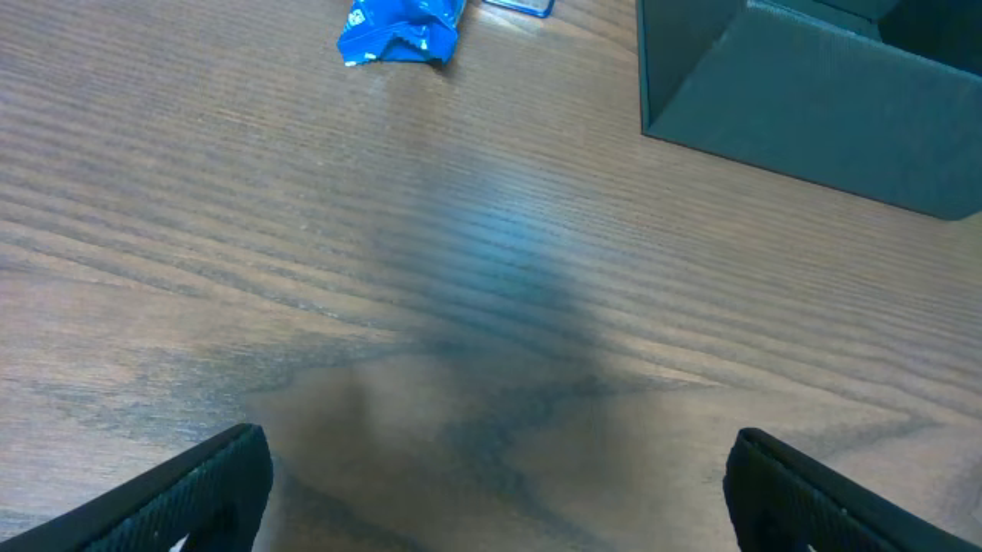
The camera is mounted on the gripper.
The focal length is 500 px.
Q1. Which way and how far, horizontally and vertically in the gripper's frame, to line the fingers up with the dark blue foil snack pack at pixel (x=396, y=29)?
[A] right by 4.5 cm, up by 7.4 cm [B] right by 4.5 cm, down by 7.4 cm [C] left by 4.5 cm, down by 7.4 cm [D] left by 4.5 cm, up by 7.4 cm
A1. D

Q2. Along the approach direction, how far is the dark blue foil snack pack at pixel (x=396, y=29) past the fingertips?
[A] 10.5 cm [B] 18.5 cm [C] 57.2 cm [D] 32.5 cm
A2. B

